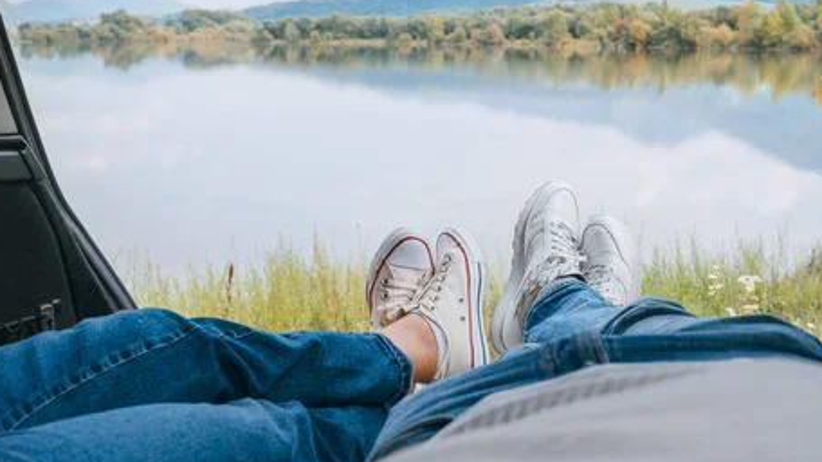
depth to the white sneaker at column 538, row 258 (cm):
207
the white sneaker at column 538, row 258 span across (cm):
11
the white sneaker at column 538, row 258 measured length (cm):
28
